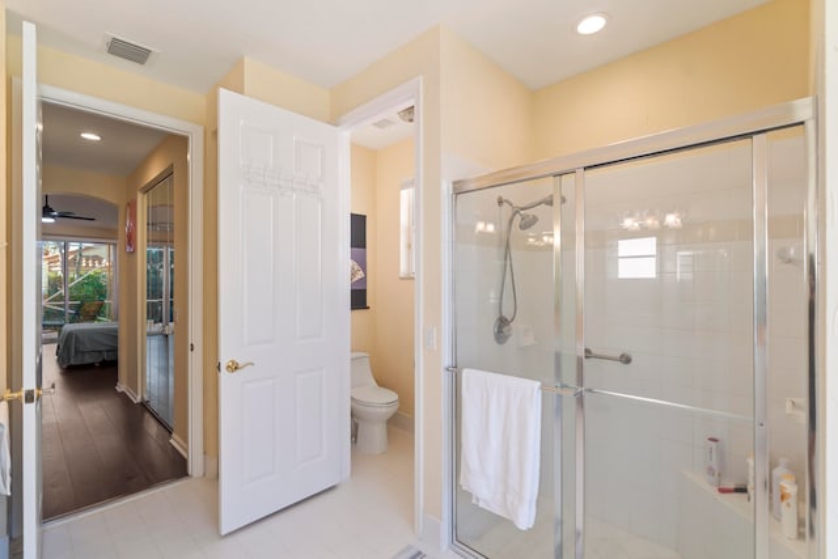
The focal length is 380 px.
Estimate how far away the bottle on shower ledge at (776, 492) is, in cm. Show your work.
Edges: (782, 458), (780, 519)
Actual size ≈ 21.0 cm
Apparent size = √((782 - 780)² + (519 - 458)²) = 61 px
Distance from the camera = focal length · actual size / apparent size = 380 · 21.0 / 61 = 130.8 cm
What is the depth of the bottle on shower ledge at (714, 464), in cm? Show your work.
Edges: (714, 436), (714, 485)
Actual size ≈ 20.9 cm
Apparent size = 485 - 436 = 49 px
Distance from the camera = focal length · actual size / apparent size = 380 · 20.9 / 49 = 162.1 cm
